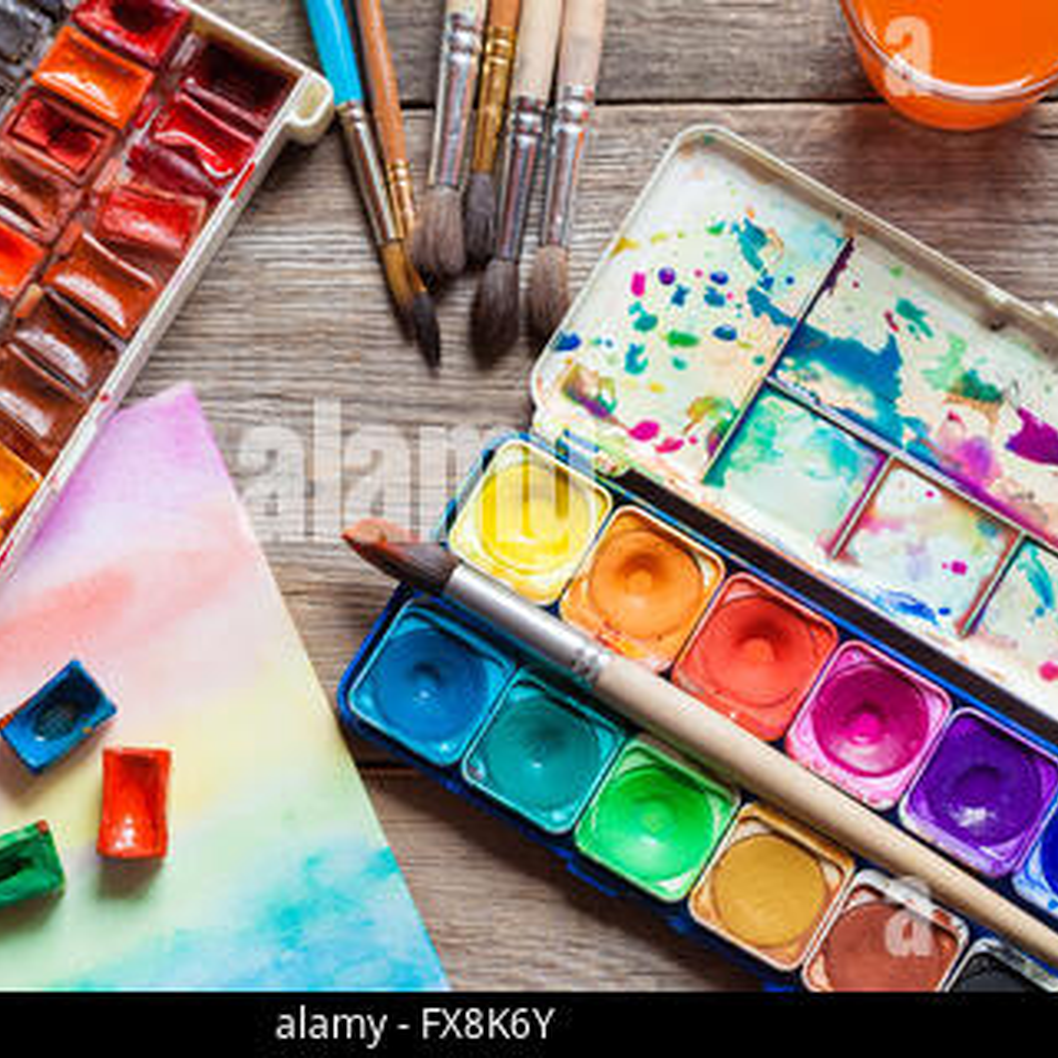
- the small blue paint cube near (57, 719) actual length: 2.7cm
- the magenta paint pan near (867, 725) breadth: 3.3cm
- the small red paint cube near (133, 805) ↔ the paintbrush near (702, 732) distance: 14.3cm
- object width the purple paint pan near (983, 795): 3.4cm
